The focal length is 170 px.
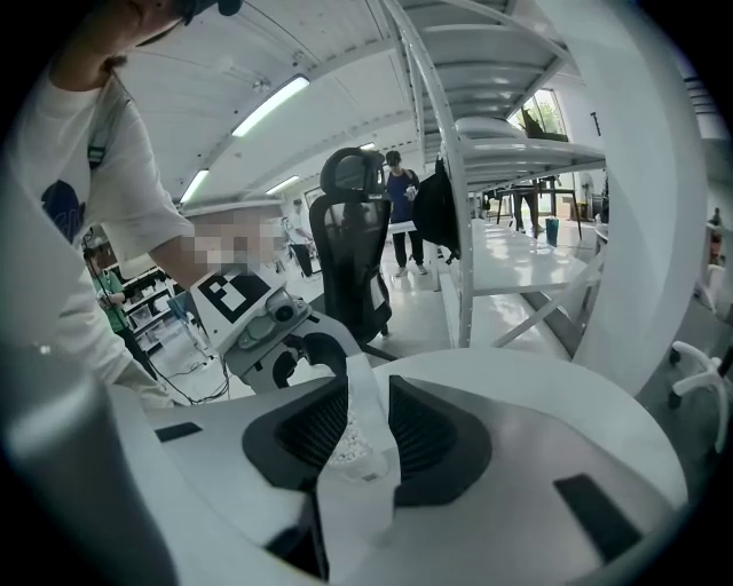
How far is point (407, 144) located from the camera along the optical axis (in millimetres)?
3600

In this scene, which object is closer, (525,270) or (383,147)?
(525,270)

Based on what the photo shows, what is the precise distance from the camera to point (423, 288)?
1900 millimetres

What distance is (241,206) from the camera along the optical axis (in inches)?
148.13

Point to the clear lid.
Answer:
[364,451]

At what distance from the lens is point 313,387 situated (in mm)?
84

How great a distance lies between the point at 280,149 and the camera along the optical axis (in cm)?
258.4

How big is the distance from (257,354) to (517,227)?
3.666m

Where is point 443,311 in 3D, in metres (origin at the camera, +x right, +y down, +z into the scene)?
(0.662, 0.177, 1.418)

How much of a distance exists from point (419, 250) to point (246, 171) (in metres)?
3.931

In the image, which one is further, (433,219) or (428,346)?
(428,346)

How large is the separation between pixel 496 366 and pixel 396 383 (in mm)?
159

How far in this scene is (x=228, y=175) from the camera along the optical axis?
264.7 centimetres

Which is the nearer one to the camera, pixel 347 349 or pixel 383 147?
pixel 347 349

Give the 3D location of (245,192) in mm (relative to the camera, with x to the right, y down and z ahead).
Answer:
(-3200, -2604, 3656)

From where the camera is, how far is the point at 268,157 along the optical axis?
2693 mm

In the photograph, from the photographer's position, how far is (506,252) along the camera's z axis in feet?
2.170

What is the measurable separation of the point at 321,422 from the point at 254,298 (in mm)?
125
